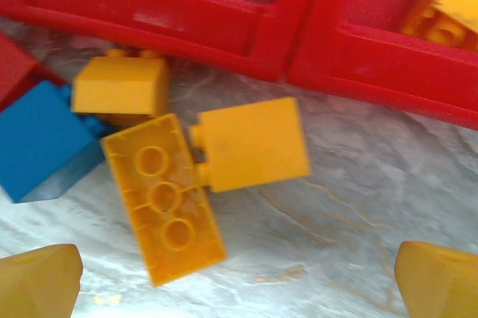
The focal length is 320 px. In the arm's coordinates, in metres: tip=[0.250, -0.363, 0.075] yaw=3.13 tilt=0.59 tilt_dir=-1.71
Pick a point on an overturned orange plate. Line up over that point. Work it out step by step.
Overturned orange plate: at (163, 199)
Where the gripper would land: (226, 234)
Gap right in the picture: about -0.027 m
Gap up in the picture: about 0.018 m
Picture right, in the arm's axes = (cos(yaw), sin(yaw)) = (cos(3.13), sin(3.13)) = (-1.000, 0.012)
Picture up, in the arm's axes = (-sin(yaw), cos(yaw)) = (-0.012, -1.000)
Move = gap right * picture right + gap up * picture up = -0.027 * (-1.000, 0.012) + 0.018 * (-0.012, -1.000) = (0.027, -0.018) m
New position = tip + move = (0.250, -0.363) + (0.027, -0.018) = (0.277, -0.381) m
Length of the move = sqrt(0.027^2 + (-0.018)^2) = 0.032 m
Lined up already (within 0.02 m)? 0.032 >= 0.02, so no
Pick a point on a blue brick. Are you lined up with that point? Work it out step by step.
Blue brick: at (32, 139)
Where the gripper would land: (226, 234)
Gap right in the picture: about -0.076 m
Gap up in the picture: about 0.040 m
Picture right, in the arm's axes = (cos(yaw), sin(yaw)) = (cos(3.13), sin(3.13)) = (-1.000, 0.012)
Picture up, in the arm's axes = (-sin(yaw), cos(yaw)) = (-0.012, -1.000)
Move = gap right * picture right + gap up * picture up = -0.076 * (-1.000, 0.012) + 0.040 * (-0.012, -1.000) = (0.076, -0.041) m
New position = tip + move = (0.250, -0.363) + (0.076, -0.041) = (0.326, -0.404) m
Length of the move = sqrt(0.076^2 + (-0.041)^2) = 0.086 m
Lined up (within 0.02 m)? 0.086 >= 0.02, so no
